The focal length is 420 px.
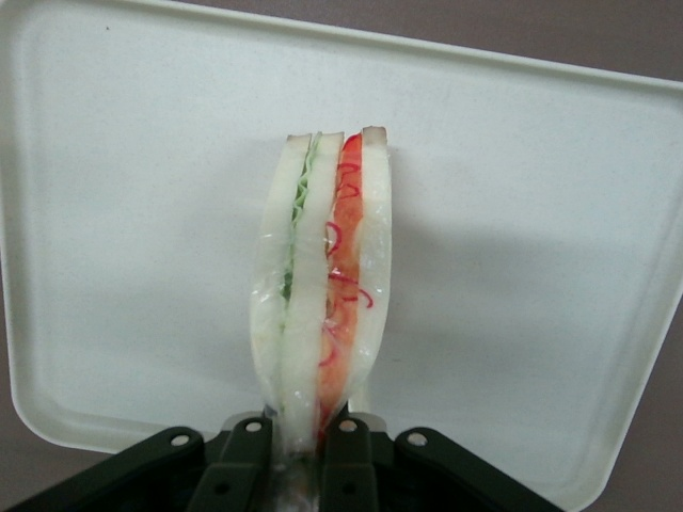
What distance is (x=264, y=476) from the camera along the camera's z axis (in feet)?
0.325

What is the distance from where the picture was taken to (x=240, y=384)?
0.860 feet

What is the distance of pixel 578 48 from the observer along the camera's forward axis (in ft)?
0.669

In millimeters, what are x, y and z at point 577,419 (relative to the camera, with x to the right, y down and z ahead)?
(147, 100, 259)

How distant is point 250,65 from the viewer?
0.695 ft

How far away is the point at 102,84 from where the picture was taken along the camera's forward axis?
0.712ft

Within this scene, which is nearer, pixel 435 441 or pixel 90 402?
pixel 435 441

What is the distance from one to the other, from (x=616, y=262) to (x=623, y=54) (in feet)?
0.354

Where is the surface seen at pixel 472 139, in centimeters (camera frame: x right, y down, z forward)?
(6.7, -6.4, 21.7)

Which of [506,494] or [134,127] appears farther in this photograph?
[134,127]

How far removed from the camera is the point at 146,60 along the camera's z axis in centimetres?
21.3

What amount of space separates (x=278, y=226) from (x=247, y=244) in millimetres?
75

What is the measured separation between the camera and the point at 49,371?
265 millimetres

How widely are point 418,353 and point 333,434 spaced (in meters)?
0.146

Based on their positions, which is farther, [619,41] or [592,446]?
[592,446]

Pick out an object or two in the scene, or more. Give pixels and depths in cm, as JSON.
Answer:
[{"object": "sandwich", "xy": [326, 288], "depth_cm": 15.2}, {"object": "tray", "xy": [535, 213], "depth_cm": 22.6}]

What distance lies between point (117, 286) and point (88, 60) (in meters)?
0.124

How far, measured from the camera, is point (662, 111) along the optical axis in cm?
21.0
